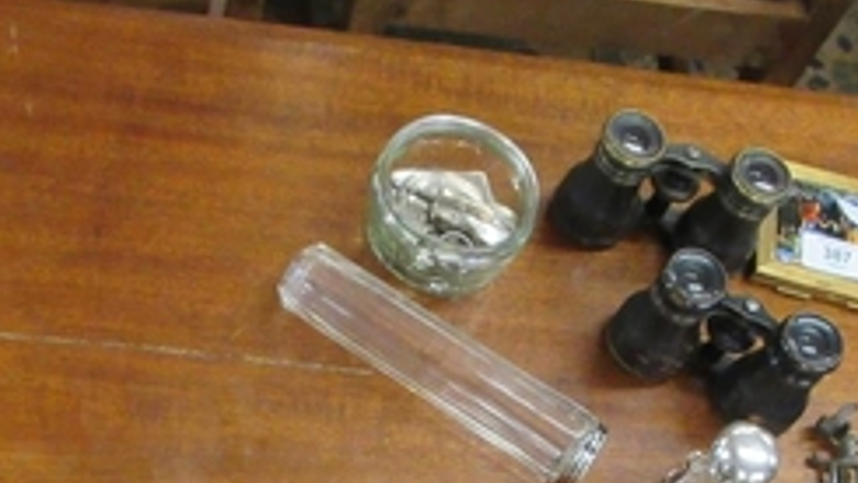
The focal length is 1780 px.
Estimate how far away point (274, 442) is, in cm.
78.2
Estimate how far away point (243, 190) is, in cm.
82.9
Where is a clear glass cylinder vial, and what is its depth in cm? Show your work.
Location: (446, 365)
Edges: (288, 264), (590, 463)
Apparent span = √((590 - 288)² + (463 - 264)²) = 362 px
True span ≈ 16.5 cm
Distance from the camera = focal length · true span / apparent span = 1780 · 16.5 / 362 = 81.1 cm
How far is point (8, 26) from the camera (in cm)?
83.6
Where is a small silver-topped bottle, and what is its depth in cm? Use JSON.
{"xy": [719, 481], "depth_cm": 79.0}
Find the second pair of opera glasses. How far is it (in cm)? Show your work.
Location: (667, 194)
Edges: (558, 187), (782, 201)
Apparent span = √((782 - 558)² + (201 - 187)²) = 224 px
True span ≈ 10.6 cm
Distance from the camera = focal length · true span / apparent span = 1780 · 10.6 / 224 = 84.2 cm
